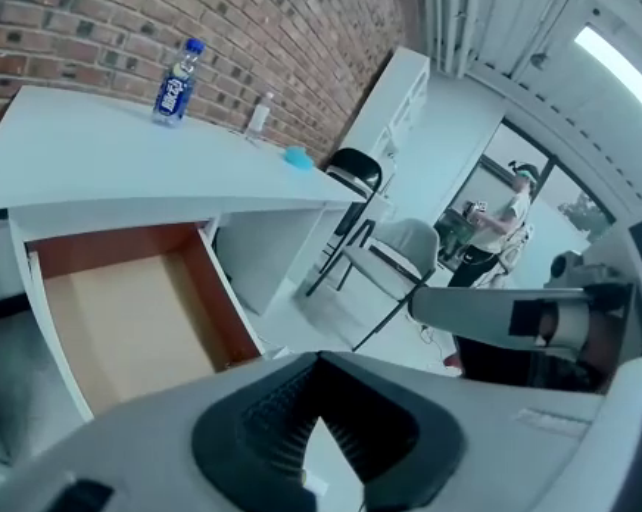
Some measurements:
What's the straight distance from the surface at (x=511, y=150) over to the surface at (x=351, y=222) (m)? 2.7m
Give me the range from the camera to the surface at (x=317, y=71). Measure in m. 1.0m
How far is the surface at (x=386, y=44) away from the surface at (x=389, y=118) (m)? 0.6m
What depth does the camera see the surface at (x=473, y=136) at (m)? 2.2m
